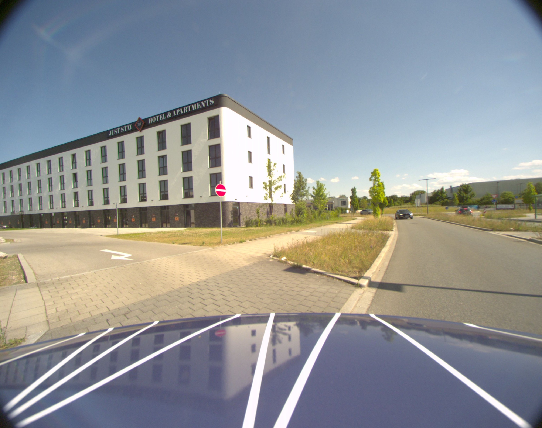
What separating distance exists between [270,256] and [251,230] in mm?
9039

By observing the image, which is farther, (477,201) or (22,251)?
(477,201)

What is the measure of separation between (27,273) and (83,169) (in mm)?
35986

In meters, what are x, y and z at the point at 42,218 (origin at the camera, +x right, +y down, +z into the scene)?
(-44.46, 0.86, 38.10)

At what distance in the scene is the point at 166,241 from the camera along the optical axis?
12.0 meters

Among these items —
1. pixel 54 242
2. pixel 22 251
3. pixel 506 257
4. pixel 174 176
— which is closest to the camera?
pixel 506 257

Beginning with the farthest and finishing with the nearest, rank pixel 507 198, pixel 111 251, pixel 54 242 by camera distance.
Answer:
pixel 507 198 → pixel 54 242 → pixel 111 251

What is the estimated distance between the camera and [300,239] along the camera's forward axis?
11.6 m

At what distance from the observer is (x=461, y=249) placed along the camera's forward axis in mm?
7387

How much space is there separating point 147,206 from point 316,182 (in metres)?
24.7

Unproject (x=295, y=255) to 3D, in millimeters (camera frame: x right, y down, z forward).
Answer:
(843, 1459, 6710)

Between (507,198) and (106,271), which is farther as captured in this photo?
(507,198)

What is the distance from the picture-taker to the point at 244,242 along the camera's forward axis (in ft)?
31.1

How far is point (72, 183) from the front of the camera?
33164mm

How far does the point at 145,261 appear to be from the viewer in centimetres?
670

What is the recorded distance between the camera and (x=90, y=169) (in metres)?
31.0

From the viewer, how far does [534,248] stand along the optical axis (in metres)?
7.06

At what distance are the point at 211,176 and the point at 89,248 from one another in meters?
12.9

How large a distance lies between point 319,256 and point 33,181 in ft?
192

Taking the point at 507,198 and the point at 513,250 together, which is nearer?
the point at 513,250

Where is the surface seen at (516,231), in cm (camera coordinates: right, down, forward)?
(1350, 95, 1051)

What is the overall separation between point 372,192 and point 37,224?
2348 inches

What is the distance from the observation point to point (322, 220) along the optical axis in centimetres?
2803
